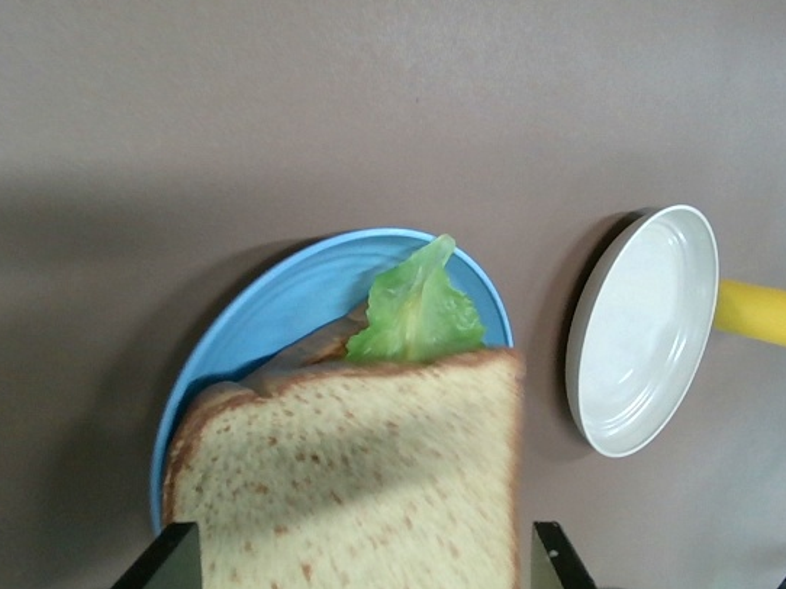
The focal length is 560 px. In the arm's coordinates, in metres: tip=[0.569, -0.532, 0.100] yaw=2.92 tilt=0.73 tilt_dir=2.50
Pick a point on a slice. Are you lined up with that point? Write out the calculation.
Slice: pixel (348, 495)
Where the gripper would land if it went straight down: (277, 450)
Gap right in the image ≈ 0.019 m
Gap up in the image ≈ -0.020 m
Image right, in the arm's axes = (cos(yaw), sin(yaw)) = (cos(2.92), sin(2.92)) = (-0.976, 0.220)
Image up, in the arm's axes = (-sin(yaw), cos(yaw)) = (-0.220, -0.976)
Move = gap right · image right + gap up · image up = 0.019 · (-0.976, 0.220) + (-0.020) · (-0.220, -0.976) = (-0.014, 0.024) m
Target = tip + move = (0.569, -0.532) + (-0.014, 0.024) = (0.555, -0.508) m
Length of the move = √((-0.014)² + 0.024²) = 0.028 m
Lined up (within 0.02 m)? 0.028 ≥ 0.02, so no
